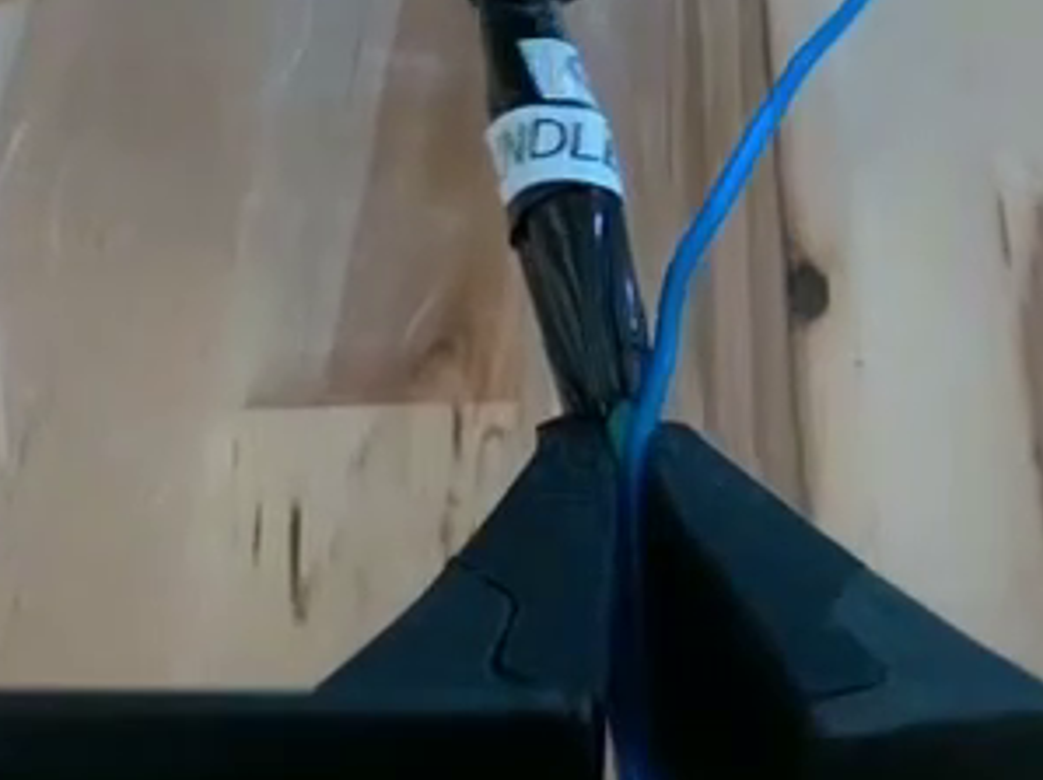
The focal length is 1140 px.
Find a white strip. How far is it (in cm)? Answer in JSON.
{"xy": [551, 141], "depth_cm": 11.5}
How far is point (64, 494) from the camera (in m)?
0.158
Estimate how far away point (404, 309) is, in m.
0.160
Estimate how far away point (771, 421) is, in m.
0.142
